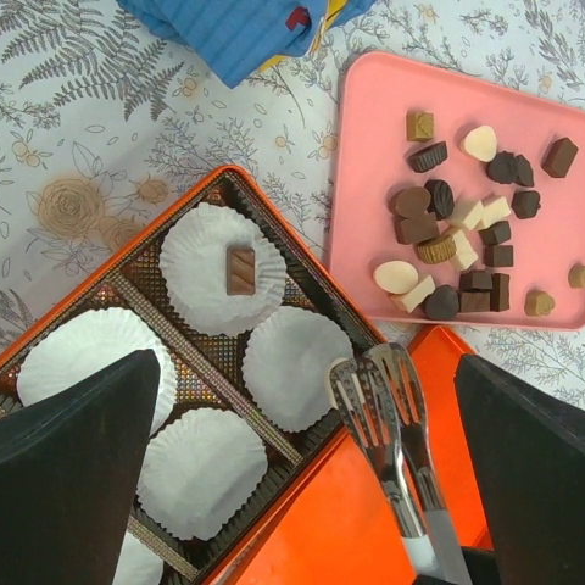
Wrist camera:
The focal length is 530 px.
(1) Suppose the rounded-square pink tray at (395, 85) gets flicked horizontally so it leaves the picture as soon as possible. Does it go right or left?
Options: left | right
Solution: right
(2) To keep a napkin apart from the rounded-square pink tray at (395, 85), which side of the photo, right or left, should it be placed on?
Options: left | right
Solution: left
